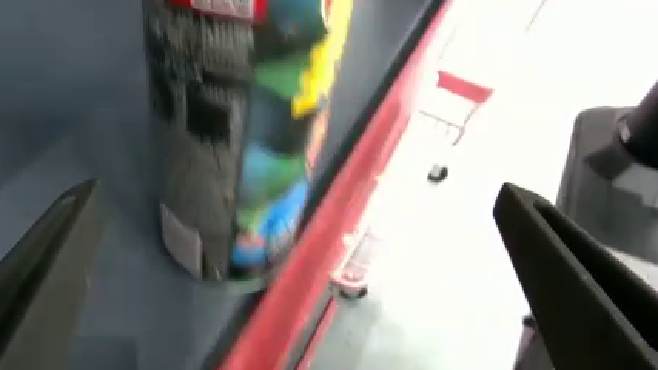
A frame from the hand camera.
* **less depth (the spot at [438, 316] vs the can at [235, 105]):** the can at [235, 105]
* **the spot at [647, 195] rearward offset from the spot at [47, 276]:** 432 millimetres
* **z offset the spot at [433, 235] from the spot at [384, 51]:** 1148 millimetres
